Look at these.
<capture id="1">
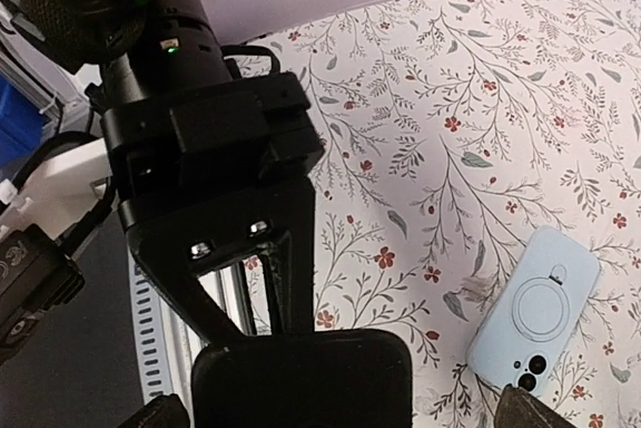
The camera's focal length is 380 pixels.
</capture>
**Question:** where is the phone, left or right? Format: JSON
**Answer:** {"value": "right"}

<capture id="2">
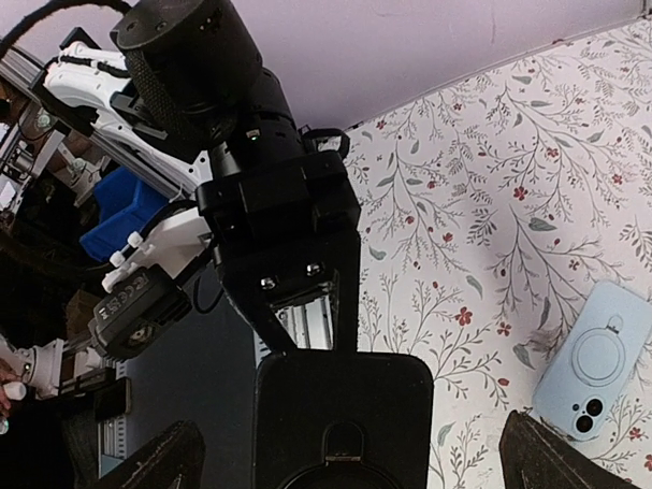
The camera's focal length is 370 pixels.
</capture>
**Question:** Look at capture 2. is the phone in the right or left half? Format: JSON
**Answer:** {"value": "right"}

